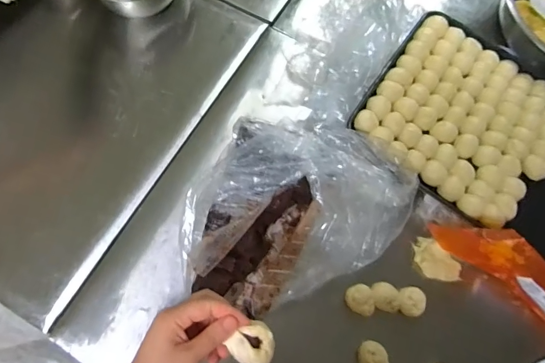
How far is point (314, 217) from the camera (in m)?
0.64
